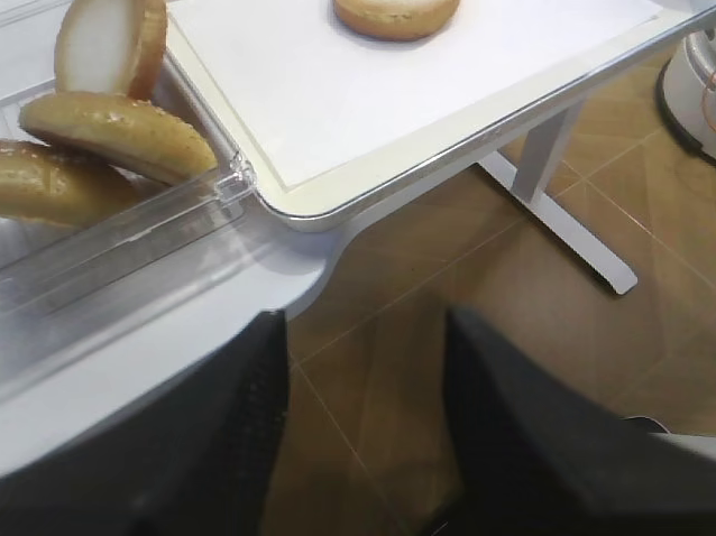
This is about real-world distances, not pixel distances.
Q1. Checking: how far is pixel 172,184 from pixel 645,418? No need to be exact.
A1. 111 centimeters

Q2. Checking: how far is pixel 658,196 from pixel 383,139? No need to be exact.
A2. 126 centimeters

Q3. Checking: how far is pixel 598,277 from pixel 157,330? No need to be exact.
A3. 117 centimeters

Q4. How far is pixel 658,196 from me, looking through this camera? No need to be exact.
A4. 136 centimeters

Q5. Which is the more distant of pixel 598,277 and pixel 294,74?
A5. Pixel 598,277

